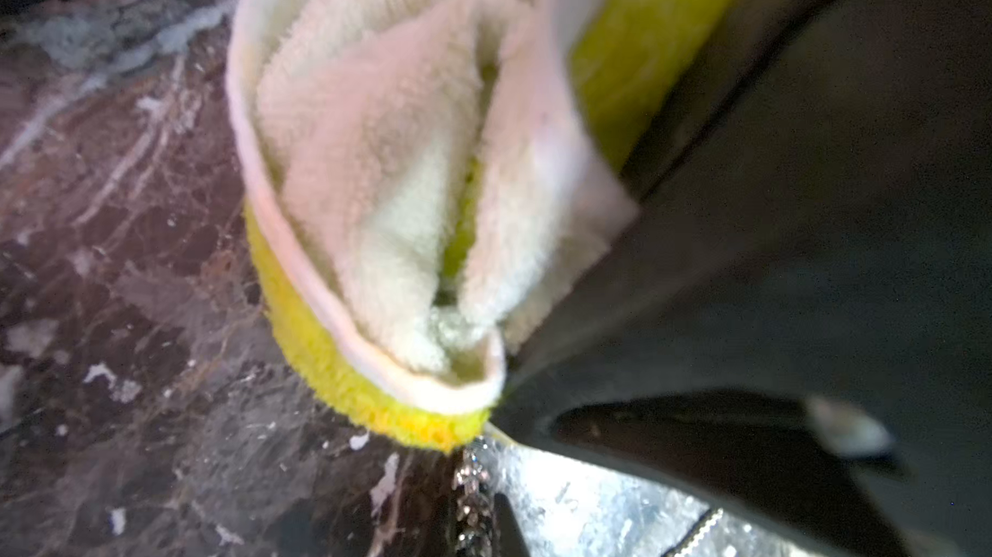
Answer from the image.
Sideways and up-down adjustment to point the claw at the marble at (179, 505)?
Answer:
That's 7.3 centimetres left and 0.5 centimetres up.
